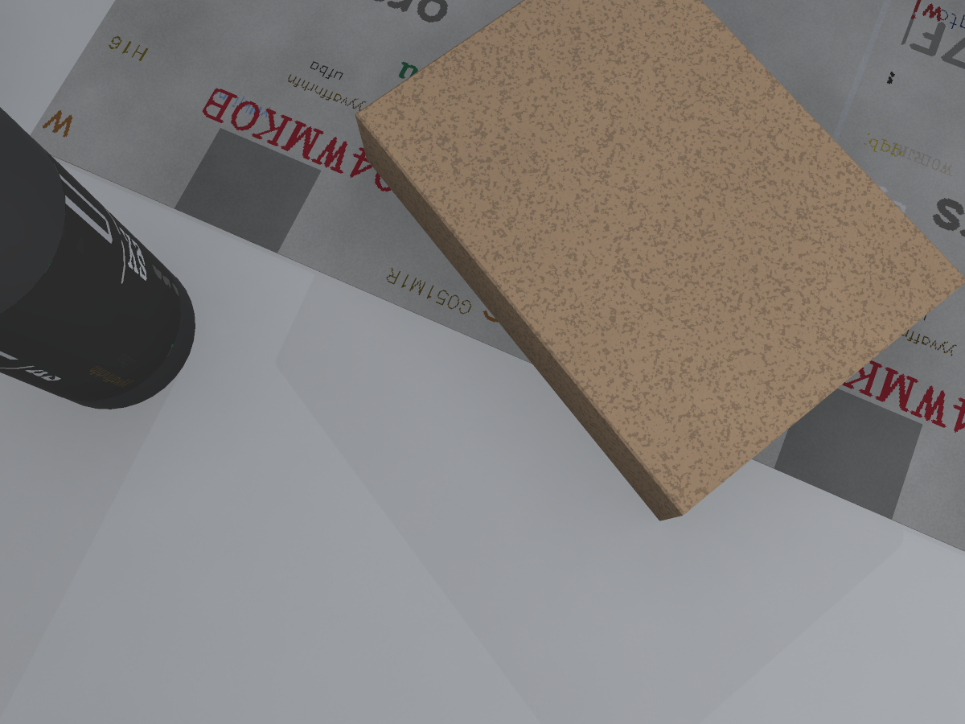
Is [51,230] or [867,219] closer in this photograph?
[51,230]

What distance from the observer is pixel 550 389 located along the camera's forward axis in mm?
282

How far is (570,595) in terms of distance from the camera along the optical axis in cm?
26.7

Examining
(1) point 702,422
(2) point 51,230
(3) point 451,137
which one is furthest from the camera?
(3) point 451,137

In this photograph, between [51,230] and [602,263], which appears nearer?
[51,230]

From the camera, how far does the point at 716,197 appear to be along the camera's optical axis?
0.26m

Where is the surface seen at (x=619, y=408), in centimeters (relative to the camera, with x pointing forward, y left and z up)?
(24.7, -4.0, -1.4)

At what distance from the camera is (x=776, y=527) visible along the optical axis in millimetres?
273

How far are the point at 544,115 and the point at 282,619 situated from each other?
17.9 centimetres

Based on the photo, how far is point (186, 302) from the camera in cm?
28.2

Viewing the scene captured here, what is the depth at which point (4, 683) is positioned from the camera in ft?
0.85

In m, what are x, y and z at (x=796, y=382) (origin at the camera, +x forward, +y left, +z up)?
(0.250, -0.093, -0.006)

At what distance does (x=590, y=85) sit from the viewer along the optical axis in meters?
0.27

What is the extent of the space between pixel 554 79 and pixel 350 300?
0.10 m

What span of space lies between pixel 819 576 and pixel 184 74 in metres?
0.28

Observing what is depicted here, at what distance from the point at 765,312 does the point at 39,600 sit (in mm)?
241

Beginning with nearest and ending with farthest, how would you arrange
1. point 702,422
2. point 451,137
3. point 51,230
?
point 51,230 → point 702,422 → point 451,137

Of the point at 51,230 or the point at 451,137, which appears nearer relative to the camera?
the point at 51,230

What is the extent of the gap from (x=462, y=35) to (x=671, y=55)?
0.08 m

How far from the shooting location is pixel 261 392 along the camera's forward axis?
28.1 cm

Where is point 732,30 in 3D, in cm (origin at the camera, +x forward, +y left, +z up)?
(31.4, -9.3, 12.3)

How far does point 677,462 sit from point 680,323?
42 millimetres

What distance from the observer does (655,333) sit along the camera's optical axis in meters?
0.25
